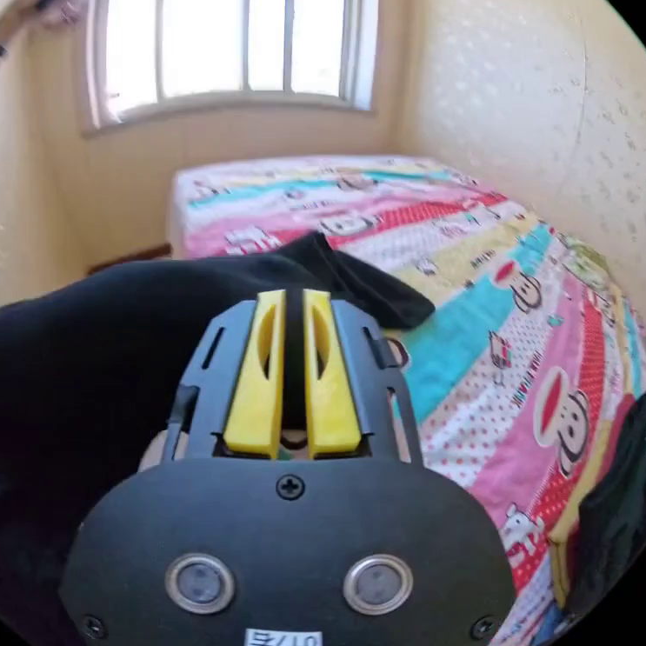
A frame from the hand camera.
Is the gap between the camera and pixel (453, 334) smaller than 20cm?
nope
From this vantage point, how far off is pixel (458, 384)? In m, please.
0.326m
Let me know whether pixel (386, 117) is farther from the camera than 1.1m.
yep
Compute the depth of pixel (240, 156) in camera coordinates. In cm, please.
118.3cm
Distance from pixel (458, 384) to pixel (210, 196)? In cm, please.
72.4cm
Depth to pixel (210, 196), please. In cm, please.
57.9cm
